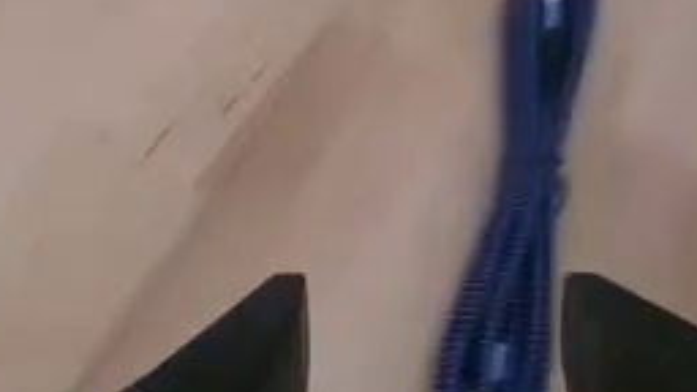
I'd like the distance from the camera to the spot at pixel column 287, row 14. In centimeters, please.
27.5 centimeters

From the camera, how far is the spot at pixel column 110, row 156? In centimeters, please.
24.7 centimeters

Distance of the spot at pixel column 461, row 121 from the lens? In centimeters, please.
27.0 centimeters

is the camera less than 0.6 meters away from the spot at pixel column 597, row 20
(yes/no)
yes

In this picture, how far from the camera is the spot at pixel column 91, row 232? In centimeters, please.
23.7 centimeters

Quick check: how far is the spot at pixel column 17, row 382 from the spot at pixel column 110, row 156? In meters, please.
0.065 meters

